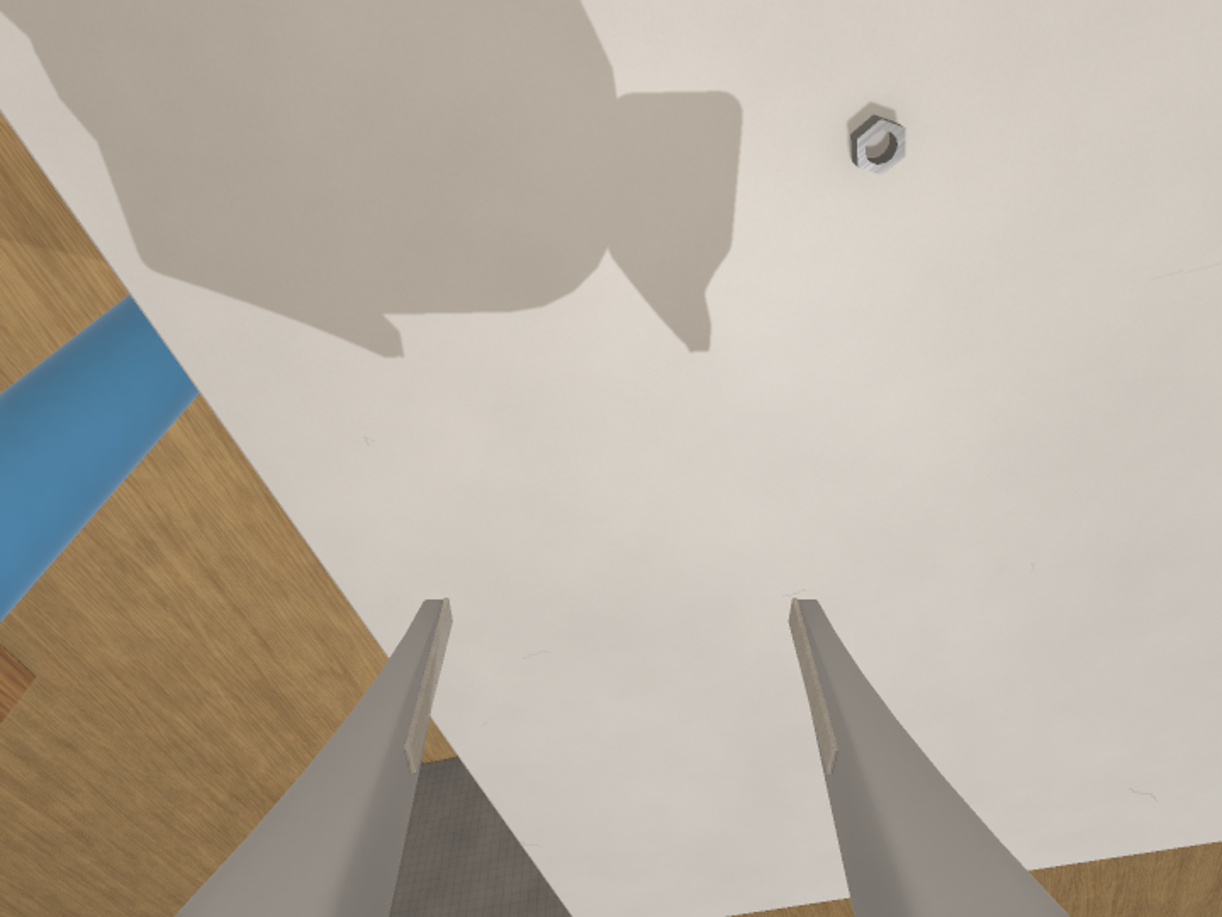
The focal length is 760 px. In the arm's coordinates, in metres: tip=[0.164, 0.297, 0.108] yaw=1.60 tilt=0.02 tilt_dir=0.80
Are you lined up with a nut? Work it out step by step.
Nut: pixel (888, 155)
Going straight down, the gripper lands at: (615, 432)
Gap right in the picture ≈ 0.056 m
Gap up in the picture ≈ 0.069 m
Picture right, in the arm's axes = (cos(yaw), sin(yaw)) = (cos(1.60), sin(1.60)) = (-0.029, 1.000)
Picture up, in the arm's axes = (-sin(yaw), cos(yaw)) = (-1.000, -0.029)
Move = gap right × picture right + gap up × picture up = 0.056 × (-0.029, 1.000) + 0.069 × (-1.000, -0.029) = (-0.071, 0.054) m
New position = tip + move = (0.164, 0.297) + (-0.071, 0.054) = (0.093, 0.351) m
Distance to move = √((-0.071)² + 0.054²) = 0.089 m
Lined up (within 0.02 m)? 0.089 ≥ 0.02, so no
